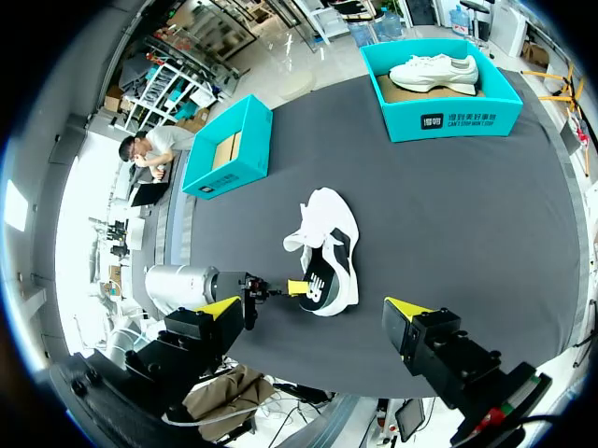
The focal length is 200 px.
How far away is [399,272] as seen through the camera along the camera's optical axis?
39.4 centimetres

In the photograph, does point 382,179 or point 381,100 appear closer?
point 381,100

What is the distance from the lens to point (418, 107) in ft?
1.003

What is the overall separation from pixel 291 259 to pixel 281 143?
0.390m

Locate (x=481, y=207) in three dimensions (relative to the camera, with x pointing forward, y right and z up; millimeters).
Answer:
(321, 378, 50)

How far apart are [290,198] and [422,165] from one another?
0.371m

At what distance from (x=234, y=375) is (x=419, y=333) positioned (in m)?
1.676

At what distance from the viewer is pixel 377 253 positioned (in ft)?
1.388

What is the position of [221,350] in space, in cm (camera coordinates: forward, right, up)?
(7.3, -4.4, -5.7)

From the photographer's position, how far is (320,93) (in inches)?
23.04

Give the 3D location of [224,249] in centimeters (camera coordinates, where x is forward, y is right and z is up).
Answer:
(66.7, -32.7, -7.3)

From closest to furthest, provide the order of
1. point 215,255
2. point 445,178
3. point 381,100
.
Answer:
point 381,100 < point 445,178 < point 215,255

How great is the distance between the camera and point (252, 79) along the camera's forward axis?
235.3 cm

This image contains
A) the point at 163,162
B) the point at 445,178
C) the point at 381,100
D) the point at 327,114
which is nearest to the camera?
the point at 381,100

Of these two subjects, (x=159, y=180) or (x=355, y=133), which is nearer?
(x=355, y=133)

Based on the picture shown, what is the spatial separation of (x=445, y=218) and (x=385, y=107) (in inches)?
10.59

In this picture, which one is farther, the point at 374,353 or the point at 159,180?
the point at 159,180

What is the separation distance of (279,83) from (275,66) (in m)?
0.646

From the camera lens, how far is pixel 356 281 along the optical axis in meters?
0.432

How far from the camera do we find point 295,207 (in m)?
0.546

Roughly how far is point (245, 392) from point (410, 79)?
2.004m

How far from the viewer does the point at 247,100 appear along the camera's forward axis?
23.05 inches

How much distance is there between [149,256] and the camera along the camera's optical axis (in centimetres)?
116.7
